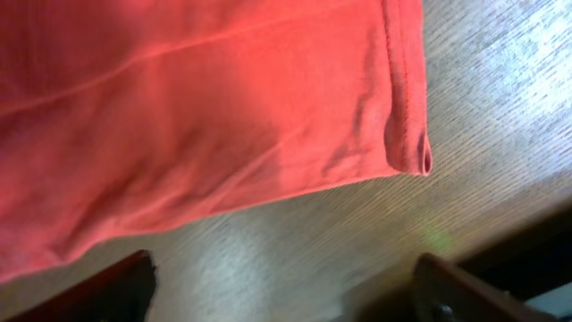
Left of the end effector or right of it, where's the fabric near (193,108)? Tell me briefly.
Left!
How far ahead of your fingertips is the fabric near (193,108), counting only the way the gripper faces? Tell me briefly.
7.1 centimeters.
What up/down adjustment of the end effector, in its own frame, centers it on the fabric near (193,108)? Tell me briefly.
I'd say 3.4 centimeters up.
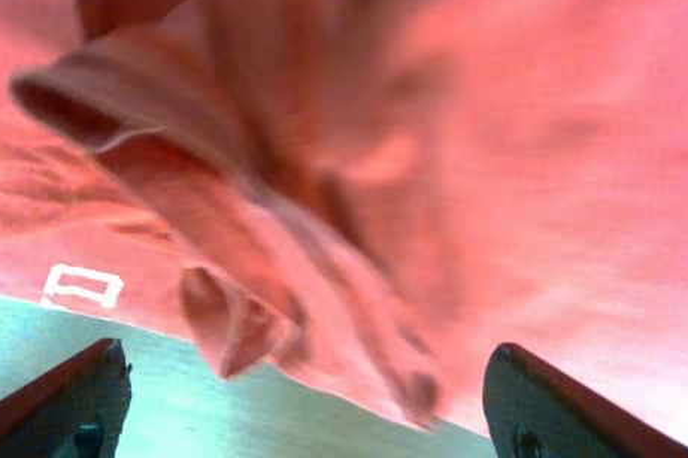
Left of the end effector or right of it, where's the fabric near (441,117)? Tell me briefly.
Right!
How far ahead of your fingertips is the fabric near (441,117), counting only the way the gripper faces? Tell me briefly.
7.5 centimeters.
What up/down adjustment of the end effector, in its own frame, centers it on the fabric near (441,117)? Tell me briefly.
I'd say 2.8 centimeters up.
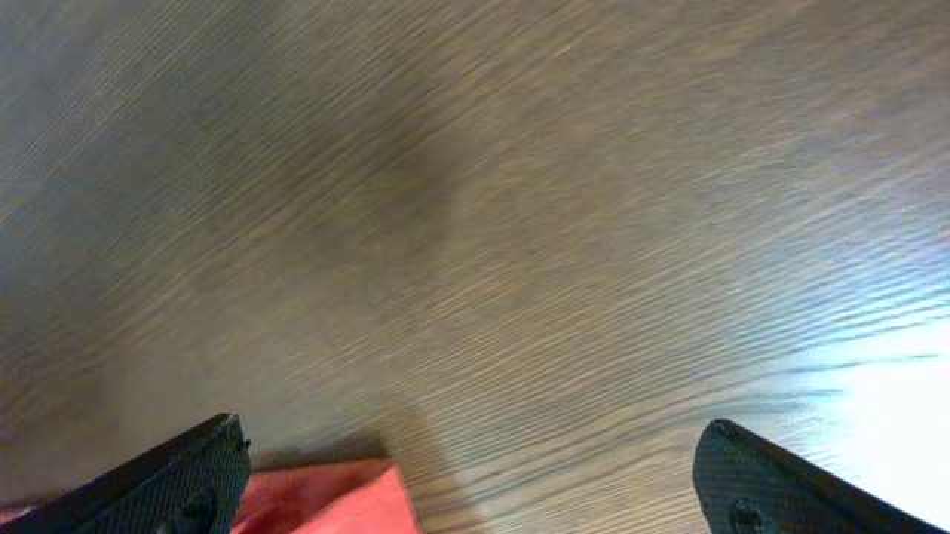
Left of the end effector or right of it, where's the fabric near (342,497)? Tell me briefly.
Left!
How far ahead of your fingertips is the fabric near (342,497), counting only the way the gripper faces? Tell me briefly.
10.1 centimeters.
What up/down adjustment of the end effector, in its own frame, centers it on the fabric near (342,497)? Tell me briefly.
I'd say 13.8 centimeters down.
